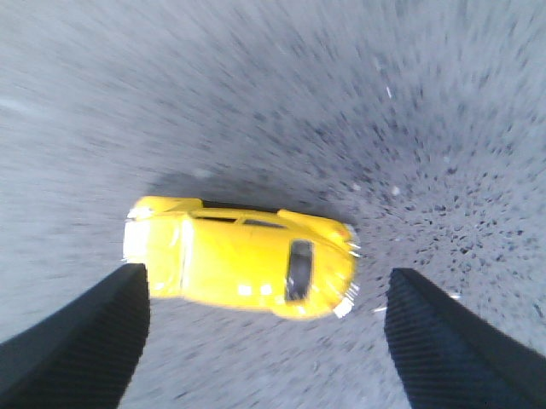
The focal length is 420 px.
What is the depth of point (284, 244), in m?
0.17
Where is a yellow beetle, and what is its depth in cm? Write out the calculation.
Location: (285, 262)
Endpoints: (125, 237), (354, 274)
Span in the image = √((354 − 125)² + (274 − 237)²) = 232 px
True span ≈ 10.0 cm
Distance from the camera = focal length × true span / span in the image = 420 × 10.0 / 232 = 18.1 cm
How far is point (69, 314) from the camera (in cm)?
8.2
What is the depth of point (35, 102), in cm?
23.9
